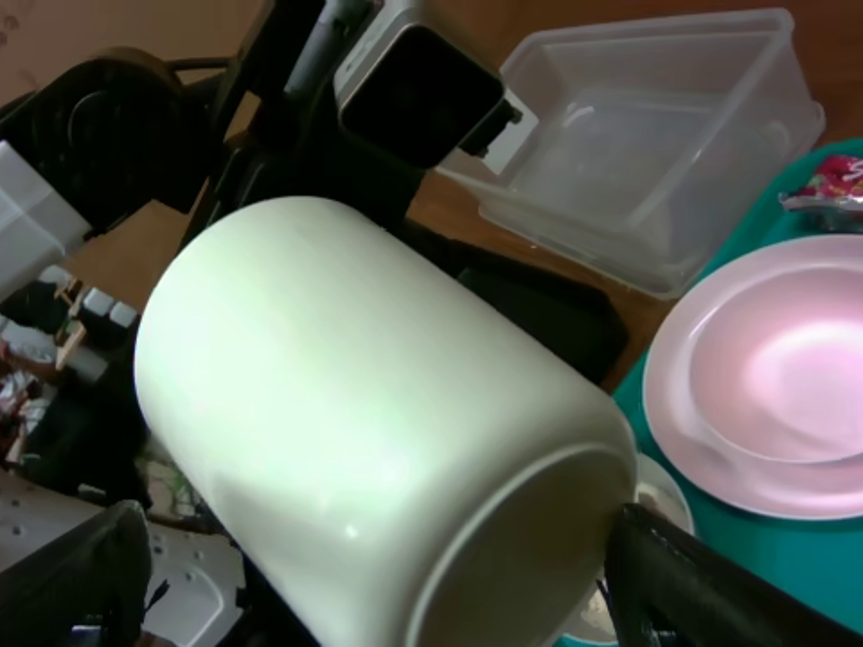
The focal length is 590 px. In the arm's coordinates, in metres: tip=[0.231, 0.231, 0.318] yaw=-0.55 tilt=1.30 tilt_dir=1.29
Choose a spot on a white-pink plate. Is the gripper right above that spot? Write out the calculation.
White-pink plate: pixel (804, 385)
Going straight down, the gripper lands: below the picture
Offset right in the picture ≈ 0.055 m
Offset up in the picture ≈ 0.174 m
Picture right, in the arm's axes = (cos(yaw), sin(yaw)) = (cos(-0.55), sin(-0.55)) = (0.853, -0.523)
Picture up, in the arm's axes = (-sin(yaw), cos(yaw)) = (0.523, 0.853)
Move = offset right × picture right + offset up × picture up = 0.055 × (0.853, -0.523) + 0.174 × (0.523, 0.853) = (0.138, 0.120) m
Target = tip + move = (0.231, 0.231) + (0.138, 0.120) = (0.369, 0.351) m
Length of the move = √(0.138² + 0.120²) = 0.183 m
Lined up (within 0.02 m)? 0.183 ≥ 0.02, so no
